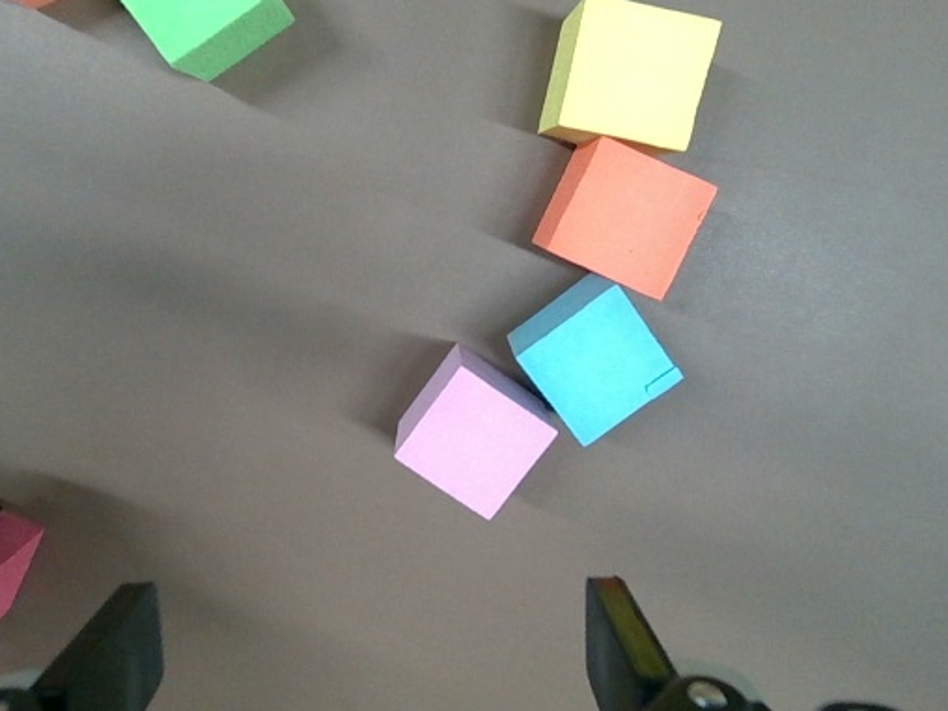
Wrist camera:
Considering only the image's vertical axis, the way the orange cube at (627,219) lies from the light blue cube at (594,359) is up.
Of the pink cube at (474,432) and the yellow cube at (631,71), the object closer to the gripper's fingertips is the pink cube.
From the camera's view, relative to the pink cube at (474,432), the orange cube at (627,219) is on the right.
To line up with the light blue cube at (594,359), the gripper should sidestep right.
